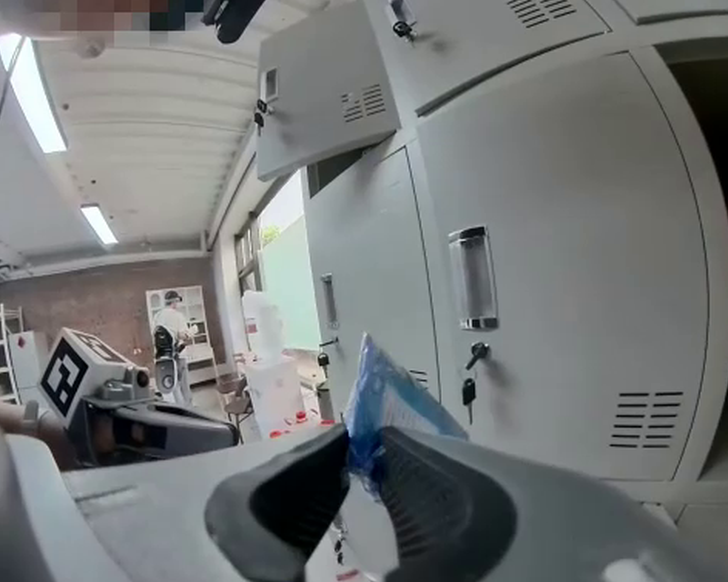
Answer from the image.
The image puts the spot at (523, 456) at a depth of 0.19 m.
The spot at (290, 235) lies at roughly 2.39 m from the camera.
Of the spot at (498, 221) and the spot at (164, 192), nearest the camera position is the spot at (498, 221).
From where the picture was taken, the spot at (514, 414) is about 0.21 m away.
